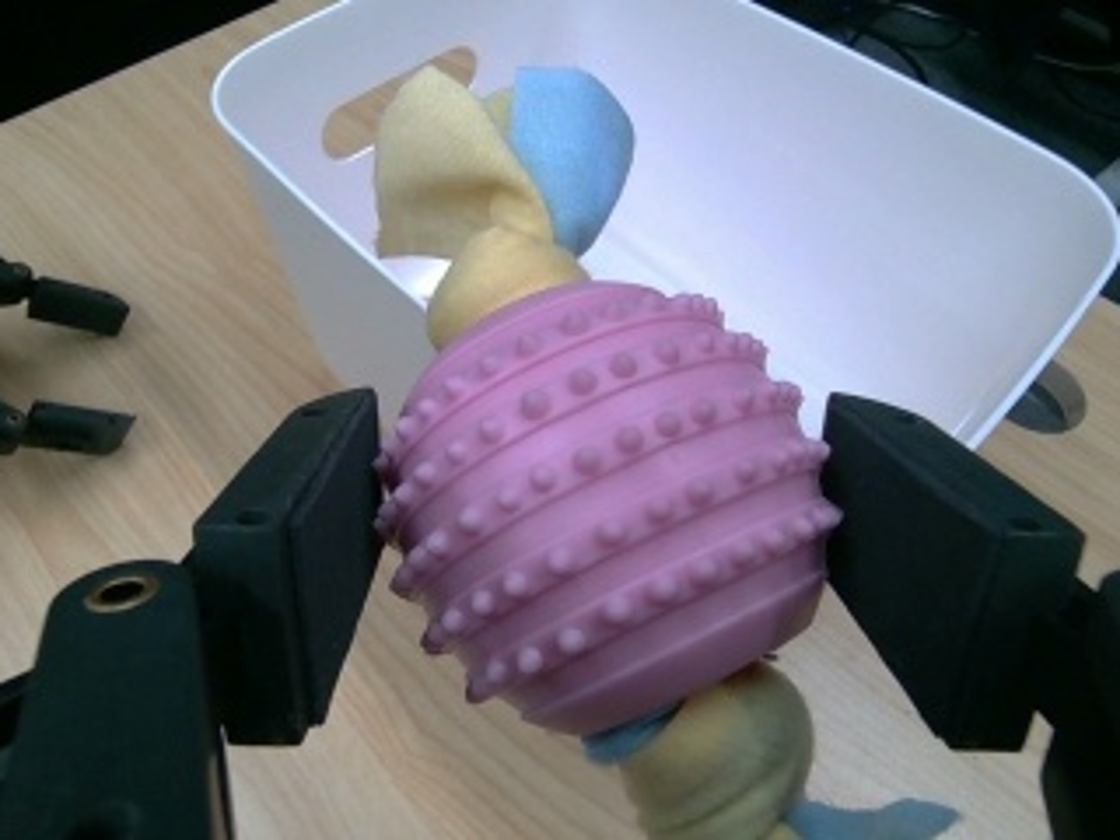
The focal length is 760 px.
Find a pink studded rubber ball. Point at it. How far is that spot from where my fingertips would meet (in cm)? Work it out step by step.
Where the fingertips would meet: at (598, 464), depth ≈ 11.2 cm
Pink studded rubber ball: at (607, 516), depth ≈ 7.7 cm
Forward = object depth − fingertip depth = 7.7 − 11.2 = -3.5 cm
Right of the fingertips ≈ -0.2 cm
Down from the fingertips ≈ 0.3 cm
Distance = √(forward² + right² + down²) = √((-3.5)² + (-0.2)² + 0.3²) = 3.5 cm
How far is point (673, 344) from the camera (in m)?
0.086
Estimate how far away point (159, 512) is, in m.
0.330
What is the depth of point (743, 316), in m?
0.368
